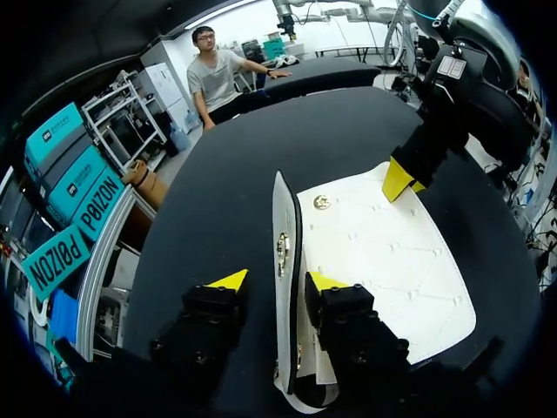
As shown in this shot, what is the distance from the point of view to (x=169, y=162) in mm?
3035

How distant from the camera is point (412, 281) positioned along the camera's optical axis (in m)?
0.105

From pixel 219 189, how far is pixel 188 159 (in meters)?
0.260

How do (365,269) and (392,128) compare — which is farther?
(392,128)

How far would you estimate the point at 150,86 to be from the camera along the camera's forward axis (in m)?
2.647

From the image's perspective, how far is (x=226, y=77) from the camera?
1.217 m

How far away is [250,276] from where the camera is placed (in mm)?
207

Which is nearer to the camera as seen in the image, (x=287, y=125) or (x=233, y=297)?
(x=233, y=297)

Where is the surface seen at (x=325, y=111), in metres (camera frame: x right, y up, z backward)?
(0.126, 0.258, -0.436)

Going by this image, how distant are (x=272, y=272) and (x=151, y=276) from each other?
0.228 meters

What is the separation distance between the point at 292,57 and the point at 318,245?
6.777 ft

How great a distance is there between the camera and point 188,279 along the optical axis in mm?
229

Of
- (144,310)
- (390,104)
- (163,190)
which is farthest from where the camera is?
(163,190)

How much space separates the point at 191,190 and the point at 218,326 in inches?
14.45

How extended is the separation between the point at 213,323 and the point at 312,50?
499.4 cm

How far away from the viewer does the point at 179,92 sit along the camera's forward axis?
3.490 metres

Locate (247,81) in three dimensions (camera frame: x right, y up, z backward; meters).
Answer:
(-0.755, 3.106, -3.747)

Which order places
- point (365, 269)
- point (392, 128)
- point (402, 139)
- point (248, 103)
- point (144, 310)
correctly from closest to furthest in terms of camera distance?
point (365, 269) < point (144, 310) < point (402, 139) < point (392, 128) < point (248, 103)

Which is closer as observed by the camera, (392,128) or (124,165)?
(392,128)

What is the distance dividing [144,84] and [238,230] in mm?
4599

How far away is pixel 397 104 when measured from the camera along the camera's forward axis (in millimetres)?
372

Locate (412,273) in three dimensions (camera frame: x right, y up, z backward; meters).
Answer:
(0.105, -0.052, -0.109)

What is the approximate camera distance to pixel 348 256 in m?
0.137
